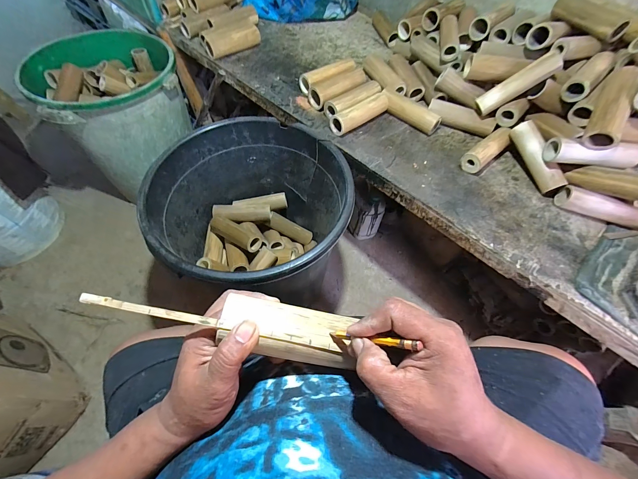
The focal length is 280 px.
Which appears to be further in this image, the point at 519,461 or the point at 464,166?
the point at 464,166

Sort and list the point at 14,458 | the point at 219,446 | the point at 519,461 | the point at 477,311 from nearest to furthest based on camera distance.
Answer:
1. the point at 519,461
2. the point at 219,446
3. the point at 14,458
4. the point at 477,311

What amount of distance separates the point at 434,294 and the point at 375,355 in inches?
38.68

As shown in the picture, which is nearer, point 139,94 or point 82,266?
point 139,94

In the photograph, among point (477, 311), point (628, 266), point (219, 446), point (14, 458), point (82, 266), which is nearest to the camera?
point (219, 446)

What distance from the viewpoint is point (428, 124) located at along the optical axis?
0.761 m

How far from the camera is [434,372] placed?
194mm

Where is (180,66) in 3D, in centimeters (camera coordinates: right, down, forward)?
(-54.9, -68.2, 111.6)

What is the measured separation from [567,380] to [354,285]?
28.11 inches

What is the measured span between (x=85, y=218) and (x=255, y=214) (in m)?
0.904

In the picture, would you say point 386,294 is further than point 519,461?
Yes

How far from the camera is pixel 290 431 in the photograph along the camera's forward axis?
0.228 m

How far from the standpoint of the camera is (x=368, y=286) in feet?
3.649

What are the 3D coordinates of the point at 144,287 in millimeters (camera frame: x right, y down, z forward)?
(-676, 187, 1096)

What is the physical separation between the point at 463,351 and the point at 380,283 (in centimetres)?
93.6

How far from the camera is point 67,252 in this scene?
116.9 cm

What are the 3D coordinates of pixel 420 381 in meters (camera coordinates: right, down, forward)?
(0.071, 0.099, 0.197)

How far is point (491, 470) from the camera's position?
199mm

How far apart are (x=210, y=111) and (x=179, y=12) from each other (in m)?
0.400

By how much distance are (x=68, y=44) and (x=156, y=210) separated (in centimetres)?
83.6

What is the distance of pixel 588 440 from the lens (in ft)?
1.311

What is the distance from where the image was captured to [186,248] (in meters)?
0.793

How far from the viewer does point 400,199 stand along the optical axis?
694mm
